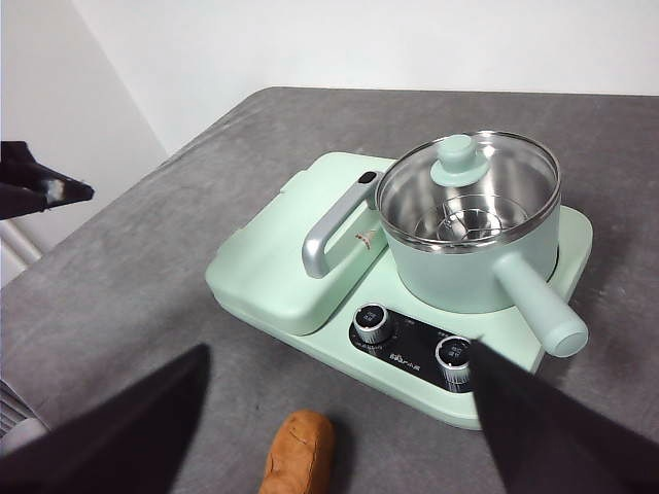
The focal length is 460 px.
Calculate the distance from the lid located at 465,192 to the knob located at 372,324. approximately 14.3 centimetres
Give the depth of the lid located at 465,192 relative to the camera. approximately 40.6 centimetres
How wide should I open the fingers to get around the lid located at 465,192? approximately 9.4 centimetres
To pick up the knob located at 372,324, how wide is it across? approximately 3.1 centimetres
